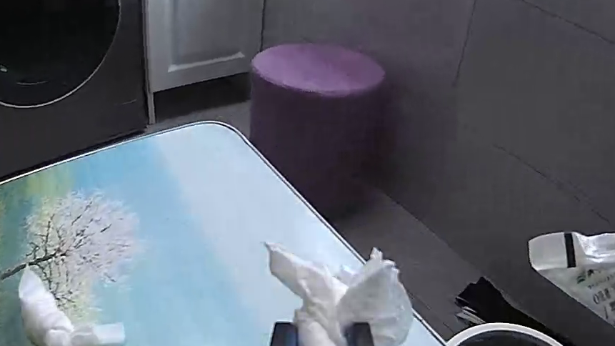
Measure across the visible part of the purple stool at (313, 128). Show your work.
True size ≈ 29.3 cm
Opposite edges: (250, 124), (378, 133)
Size in the image = √((378 - 250)² + (133 - 124)²) = 128 px
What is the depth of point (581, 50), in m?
0.632
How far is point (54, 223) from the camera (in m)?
0.318
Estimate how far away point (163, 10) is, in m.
1.132
